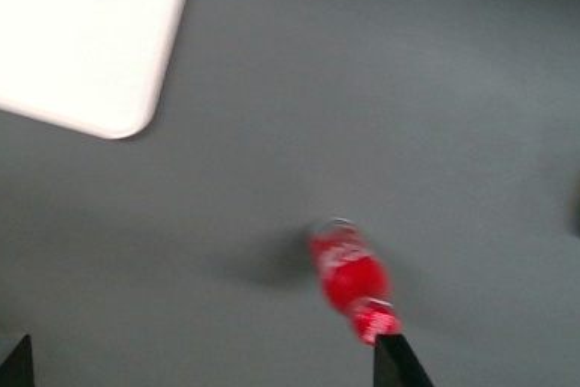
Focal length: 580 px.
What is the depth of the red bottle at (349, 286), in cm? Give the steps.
Real span ≈ 5.2 cm
Endpoints: (329, 301), (382, 263)
Span in the image = √((382 − 329)² + (301 − 263)²) = 65 px
Depth = focal length × real span ÷ span in the image = 580 × 5.2 ÷ 65 = 46.4 cm
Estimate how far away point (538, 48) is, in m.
0.550
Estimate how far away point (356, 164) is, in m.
0.568
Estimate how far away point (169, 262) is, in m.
0.585
